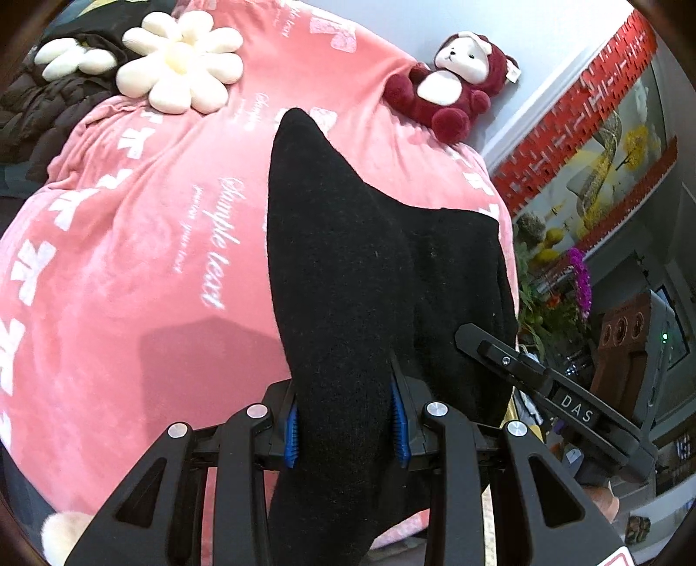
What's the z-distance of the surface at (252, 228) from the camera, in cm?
Roughly 41cm from the viewpoint.
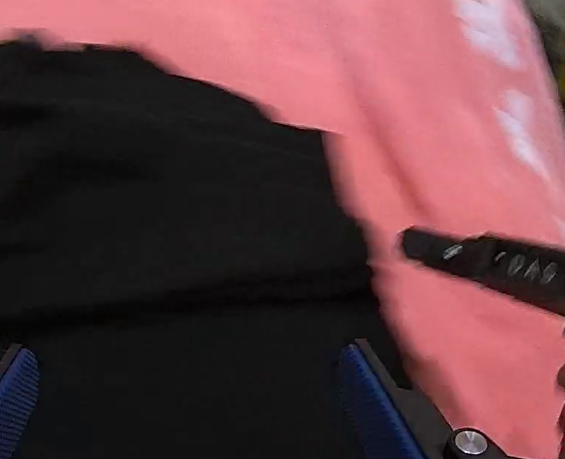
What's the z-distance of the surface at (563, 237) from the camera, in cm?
Roughly 47cm from the viewpoint.
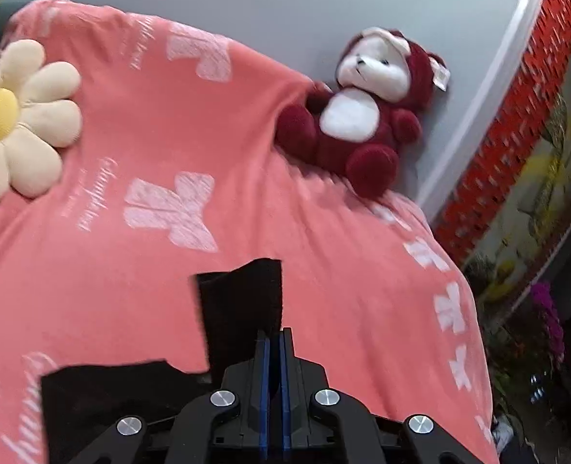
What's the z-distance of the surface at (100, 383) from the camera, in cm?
Roughly 25cm from the viewpoint.
